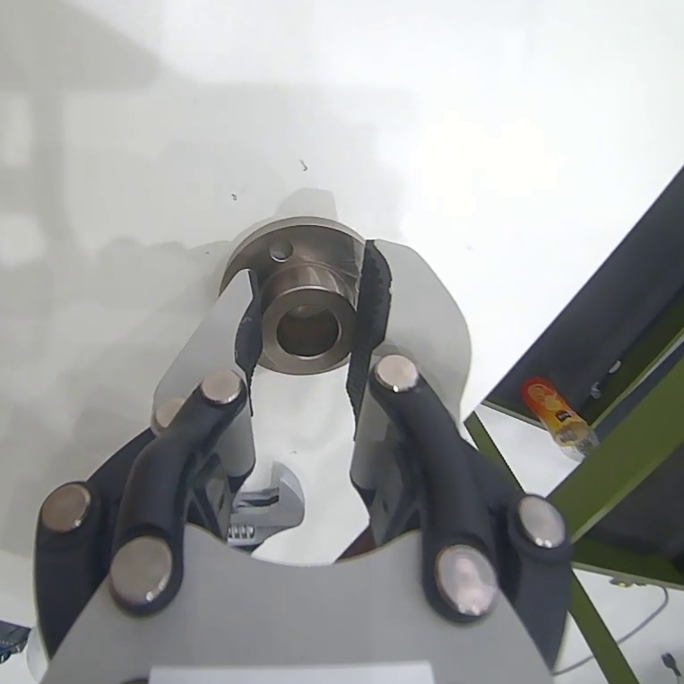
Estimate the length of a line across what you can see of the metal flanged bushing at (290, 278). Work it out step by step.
Real size ≈ 4.6 cm
Edge pixels: (279, 371), (298, 218)
Apparent size = √((298 − 279)² + (371 − 218)²) = 154 px
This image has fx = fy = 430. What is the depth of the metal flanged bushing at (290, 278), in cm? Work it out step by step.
Distance from the camera = focal length × real size ÷ apparent size = 430 × 4.6 ÷ 154 = 12.8 cm
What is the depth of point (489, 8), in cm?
11.1
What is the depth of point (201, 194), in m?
0.129
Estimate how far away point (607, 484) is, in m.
0.453
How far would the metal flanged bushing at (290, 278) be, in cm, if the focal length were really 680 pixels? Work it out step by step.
Distance from the camera = focal length × real size ÷ apparent size = 680 × 4.6 ÷ 154 = 20.3 cm
